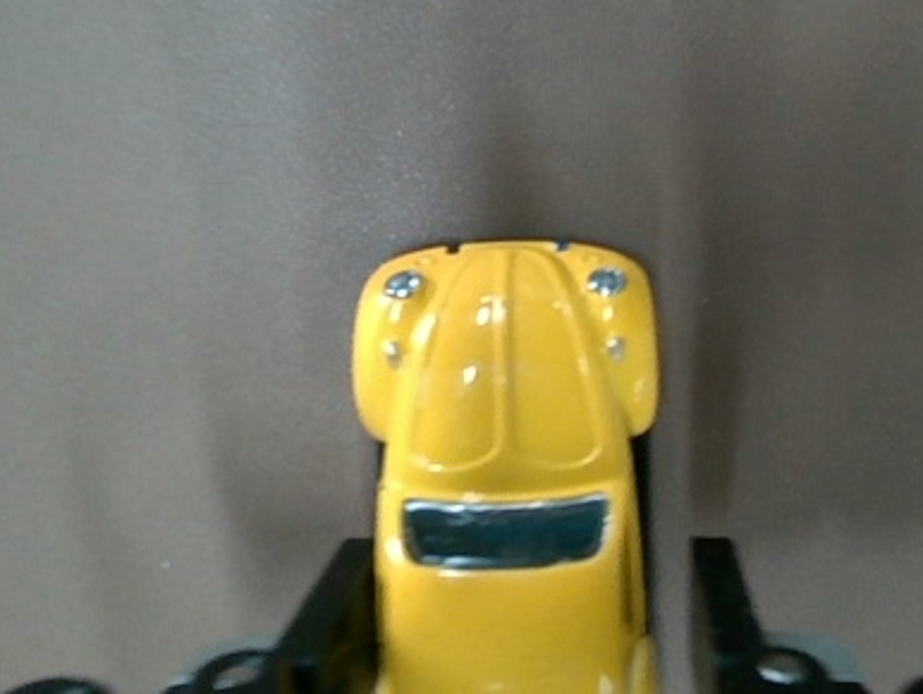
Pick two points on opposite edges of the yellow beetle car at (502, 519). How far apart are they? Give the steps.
True size: about 3.8 cm
Endpoints: (376, 519), (639, 519)
Size in the image = 639 - 376 = 263 px
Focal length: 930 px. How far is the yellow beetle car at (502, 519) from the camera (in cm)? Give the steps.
Depth = focal length * true size / size in the image = 930 * 3.8 / 263 = 13.4 cm
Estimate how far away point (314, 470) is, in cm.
16.0
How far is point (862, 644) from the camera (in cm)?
16.8
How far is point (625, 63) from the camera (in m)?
0.153
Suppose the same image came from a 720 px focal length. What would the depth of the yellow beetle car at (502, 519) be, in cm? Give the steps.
Depth = focal length * true size / size in the image = 720 * 3.8 / 263 = 10.4 cm
